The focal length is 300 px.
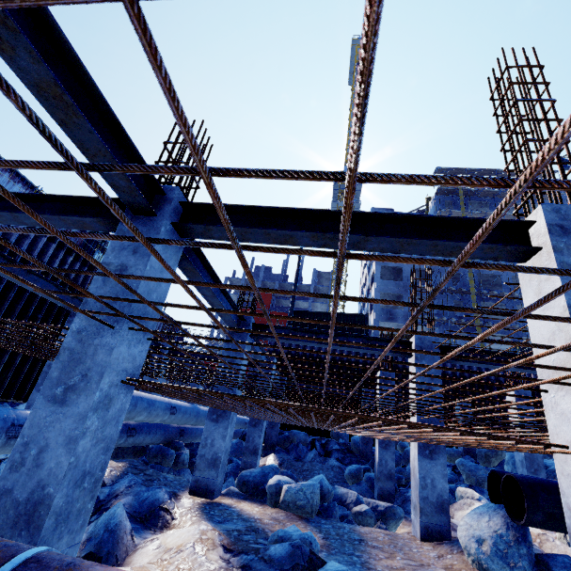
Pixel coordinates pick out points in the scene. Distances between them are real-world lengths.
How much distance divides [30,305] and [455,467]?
20328mm

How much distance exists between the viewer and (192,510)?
19.8ft

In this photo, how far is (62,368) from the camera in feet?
10.1

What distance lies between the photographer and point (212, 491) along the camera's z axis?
6.74 metres

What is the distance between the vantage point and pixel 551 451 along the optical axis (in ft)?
9.30

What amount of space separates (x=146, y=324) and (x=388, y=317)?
120 ft

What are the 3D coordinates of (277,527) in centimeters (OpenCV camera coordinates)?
(-13, 442, 545)

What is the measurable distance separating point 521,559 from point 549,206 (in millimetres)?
5105

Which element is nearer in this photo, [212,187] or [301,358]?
[212,187]

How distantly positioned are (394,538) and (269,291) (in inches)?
271

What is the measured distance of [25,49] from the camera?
2217mm

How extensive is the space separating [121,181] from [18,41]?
4.34 feet

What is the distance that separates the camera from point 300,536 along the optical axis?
13.7ft

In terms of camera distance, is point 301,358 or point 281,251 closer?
point 281,251

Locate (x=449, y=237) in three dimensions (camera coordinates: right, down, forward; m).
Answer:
(1.98, -0.58, 3.64)

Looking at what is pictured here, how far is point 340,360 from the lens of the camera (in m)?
20.0

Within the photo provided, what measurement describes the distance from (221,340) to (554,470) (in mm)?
13994

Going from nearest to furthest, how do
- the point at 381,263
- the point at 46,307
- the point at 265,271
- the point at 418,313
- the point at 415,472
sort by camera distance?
the point at 418,313 → the point at 415,472 → the point at 46,307 → the point at 381,263 → the point at 265,271

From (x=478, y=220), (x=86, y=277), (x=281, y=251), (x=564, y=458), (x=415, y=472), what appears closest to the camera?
(x=281, y=251)

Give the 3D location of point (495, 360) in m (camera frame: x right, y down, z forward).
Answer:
(1.66, 0.59, 2.36)

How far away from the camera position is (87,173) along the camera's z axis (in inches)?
41.6

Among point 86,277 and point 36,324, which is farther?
point 86,277

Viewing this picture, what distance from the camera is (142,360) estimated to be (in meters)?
3.63
